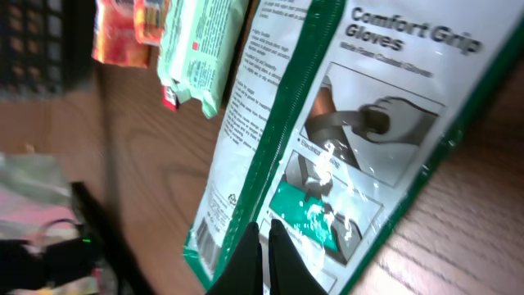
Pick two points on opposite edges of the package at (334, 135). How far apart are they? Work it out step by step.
Physical span ≈ 12.2 cm
Edges: (229, 104), (436, 166)
Span in pixels = √((436 − 229)² + (166 − 104)²) = 216 px
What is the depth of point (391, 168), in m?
0.12
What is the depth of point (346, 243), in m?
0.14
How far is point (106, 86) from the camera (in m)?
0.41
